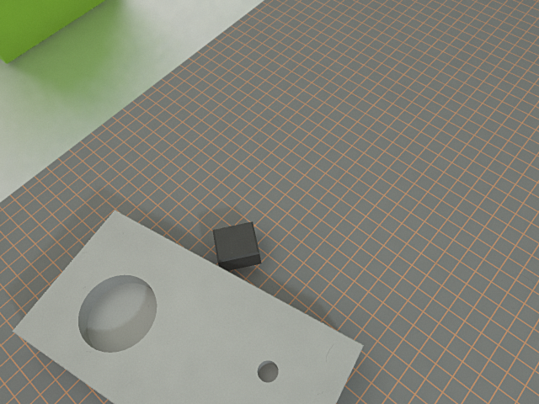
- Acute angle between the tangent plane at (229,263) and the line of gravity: 2°
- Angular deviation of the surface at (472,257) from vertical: 90°
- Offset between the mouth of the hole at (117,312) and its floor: 0.5 inches
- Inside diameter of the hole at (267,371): 0.4 inches
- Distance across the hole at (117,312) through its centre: 1.6 inches
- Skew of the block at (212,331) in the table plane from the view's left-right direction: 30°
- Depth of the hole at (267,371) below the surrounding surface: 0.3 inches
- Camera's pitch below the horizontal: 59°
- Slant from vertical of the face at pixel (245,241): 90°
